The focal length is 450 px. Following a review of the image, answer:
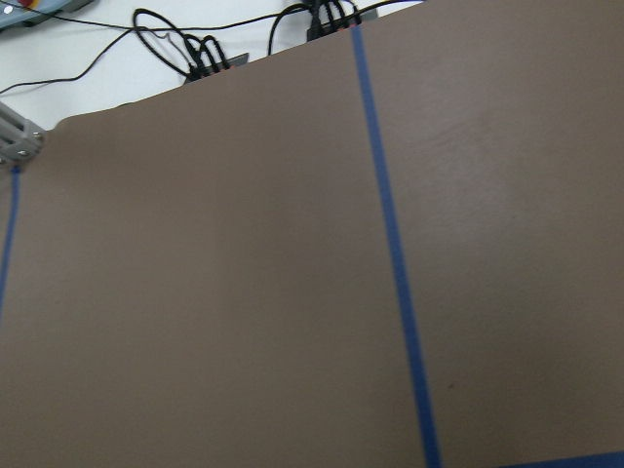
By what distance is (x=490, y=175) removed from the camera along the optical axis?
356mm

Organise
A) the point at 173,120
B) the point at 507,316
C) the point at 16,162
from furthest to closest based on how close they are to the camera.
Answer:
the point at 16,162 → the point at 173,120 → the point at 507,316

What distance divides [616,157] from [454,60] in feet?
0.51

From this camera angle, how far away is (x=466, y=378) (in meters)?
0.31

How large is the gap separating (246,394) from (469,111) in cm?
29.5

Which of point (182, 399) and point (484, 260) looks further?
point (182, 399)

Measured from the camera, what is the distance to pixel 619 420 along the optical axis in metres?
0.28

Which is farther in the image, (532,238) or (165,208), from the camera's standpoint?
(165,208)

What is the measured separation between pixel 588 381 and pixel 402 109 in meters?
0.25

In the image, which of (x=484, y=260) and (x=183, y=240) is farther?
(x=183, y=240)

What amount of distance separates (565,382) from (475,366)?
56 millimetres

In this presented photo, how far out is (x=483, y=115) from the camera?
375mm

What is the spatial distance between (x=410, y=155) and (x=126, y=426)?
327 millimetres

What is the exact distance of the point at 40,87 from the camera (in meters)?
0.73

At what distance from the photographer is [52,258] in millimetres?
457

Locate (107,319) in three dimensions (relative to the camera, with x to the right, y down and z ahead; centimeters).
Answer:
(-18.8, 8.0, 41.2)

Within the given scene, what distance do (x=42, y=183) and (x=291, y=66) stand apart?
0.30m

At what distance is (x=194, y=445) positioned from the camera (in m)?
0.35

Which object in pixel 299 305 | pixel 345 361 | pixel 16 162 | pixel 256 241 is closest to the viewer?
pixel 345 361

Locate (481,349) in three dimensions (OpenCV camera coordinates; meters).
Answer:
(0.118, 0.082, 0.314)

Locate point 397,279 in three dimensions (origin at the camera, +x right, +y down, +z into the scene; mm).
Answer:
(66, 36, 348)

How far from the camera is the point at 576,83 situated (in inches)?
14.22

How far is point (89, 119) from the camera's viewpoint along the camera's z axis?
0.51 metres
